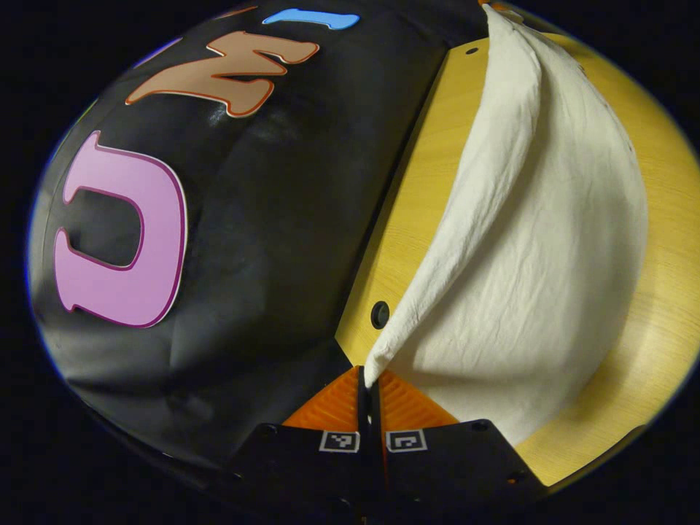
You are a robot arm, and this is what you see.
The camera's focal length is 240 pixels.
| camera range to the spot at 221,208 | 0.289 m. |
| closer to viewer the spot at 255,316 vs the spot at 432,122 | The spot at 255,316. |
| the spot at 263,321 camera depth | 0.373 m. |
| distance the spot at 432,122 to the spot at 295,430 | 0.599 m. |
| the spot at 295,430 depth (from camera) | 0.064 m. |
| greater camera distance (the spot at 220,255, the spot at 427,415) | The spot at 220,255. |
